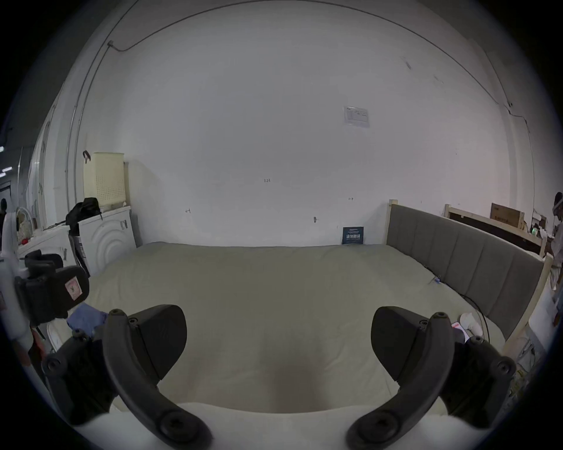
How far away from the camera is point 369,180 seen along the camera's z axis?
1.11 meters

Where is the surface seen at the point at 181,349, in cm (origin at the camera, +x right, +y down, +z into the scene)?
(-6.0, 7.3, 6.9)

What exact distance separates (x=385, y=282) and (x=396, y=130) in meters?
1.19

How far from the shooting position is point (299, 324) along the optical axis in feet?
1.54

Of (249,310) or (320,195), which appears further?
(320,195)

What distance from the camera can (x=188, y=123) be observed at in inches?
39.20

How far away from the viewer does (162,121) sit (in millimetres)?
971

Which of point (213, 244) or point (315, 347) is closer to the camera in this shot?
point (315, 347)

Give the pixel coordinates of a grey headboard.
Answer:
(462, 258)

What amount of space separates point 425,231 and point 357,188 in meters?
0.58

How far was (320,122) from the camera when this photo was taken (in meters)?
1.01

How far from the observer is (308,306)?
55.4 cm

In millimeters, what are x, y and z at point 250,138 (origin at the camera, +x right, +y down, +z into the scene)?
(-213, -600, 1043)

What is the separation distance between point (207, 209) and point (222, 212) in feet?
0.41

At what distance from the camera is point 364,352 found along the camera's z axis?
33.6cm

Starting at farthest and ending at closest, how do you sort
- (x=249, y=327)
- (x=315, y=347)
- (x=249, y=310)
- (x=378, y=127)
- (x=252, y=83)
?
(x=378, y=127)
(x=252, y=83)
(x=249, y=310)
(x=249, y=327)
(x=315, y=347)

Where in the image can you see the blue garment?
(87, 320)

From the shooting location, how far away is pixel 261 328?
1.491 feet

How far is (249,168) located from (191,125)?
0.61 meters
